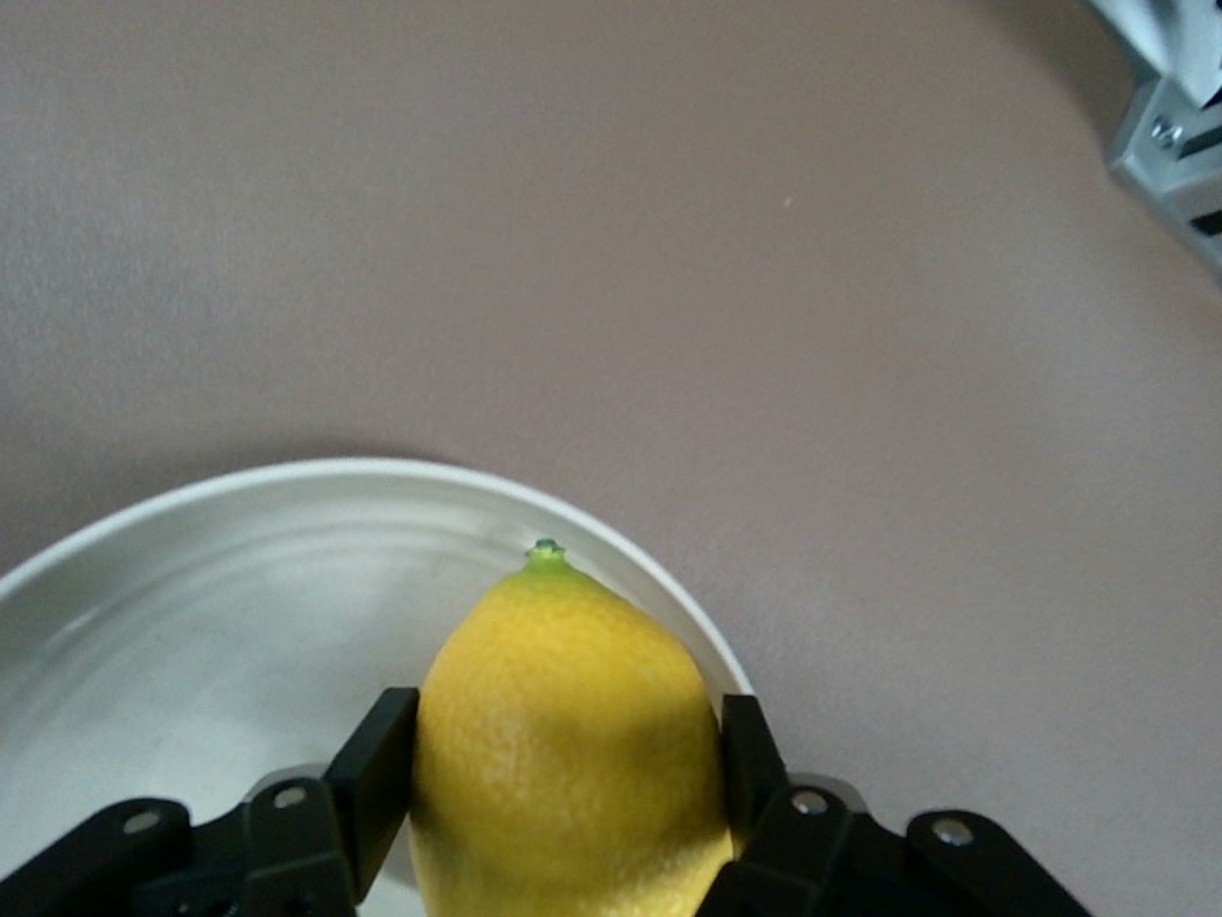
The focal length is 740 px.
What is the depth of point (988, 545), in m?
0.233
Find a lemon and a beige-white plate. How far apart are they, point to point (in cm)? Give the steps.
Lemon: at (566, 768), depth: about 12.4 cm
Beige-white plate: at (197, 644), depth: about 15.7 cm
Gap in the image plane: about 8.2 cm
Depth gap = 15.7 - 12.4 = 3.3 cm
Distance = sqrt(gap in the image plane^2 + depth gap^2) = sqrt(8.2^2 + 3.3^2) = 8.8 cm
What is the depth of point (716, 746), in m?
0.145
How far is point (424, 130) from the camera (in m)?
0.184
